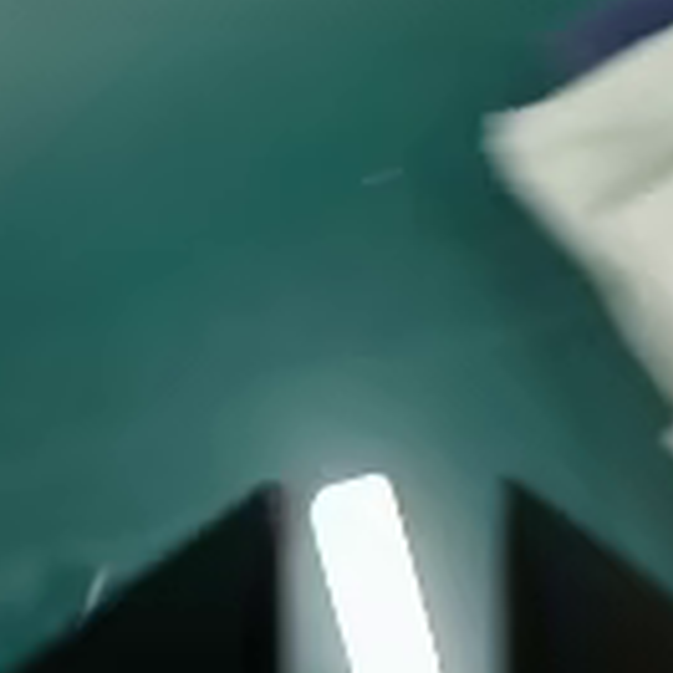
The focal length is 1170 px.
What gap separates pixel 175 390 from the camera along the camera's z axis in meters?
0.476

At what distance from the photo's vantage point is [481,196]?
443 mm

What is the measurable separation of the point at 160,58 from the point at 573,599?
1.307ft

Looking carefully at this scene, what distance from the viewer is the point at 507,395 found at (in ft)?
1.423

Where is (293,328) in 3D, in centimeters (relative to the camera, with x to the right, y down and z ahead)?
(-1.7, -0.3, 46.4)

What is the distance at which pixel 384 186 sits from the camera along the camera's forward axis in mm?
456

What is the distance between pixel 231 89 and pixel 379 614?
0.715 ft

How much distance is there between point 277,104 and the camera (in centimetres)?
47.2

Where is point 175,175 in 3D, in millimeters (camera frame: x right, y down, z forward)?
(-66, -67, 483)

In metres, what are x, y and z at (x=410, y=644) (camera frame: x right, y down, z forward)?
(0.027, 0.114, 0.432)

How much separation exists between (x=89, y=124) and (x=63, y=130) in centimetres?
1.2

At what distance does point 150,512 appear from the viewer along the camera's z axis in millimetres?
473

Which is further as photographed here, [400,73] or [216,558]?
[400,73]

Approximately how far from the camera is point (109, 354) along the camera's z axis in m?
0.486

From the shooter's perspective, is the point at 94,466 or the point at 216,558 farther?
the point at 94,466

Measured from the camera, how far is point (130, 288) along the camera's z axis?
0.485 metres

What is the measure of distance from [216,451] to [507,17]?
0.203m

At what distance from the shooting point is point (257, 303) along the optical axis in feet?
1.539

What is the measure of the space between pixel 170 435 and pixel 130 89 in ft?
0.481

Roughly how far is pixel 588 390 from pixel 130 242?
0.648ft
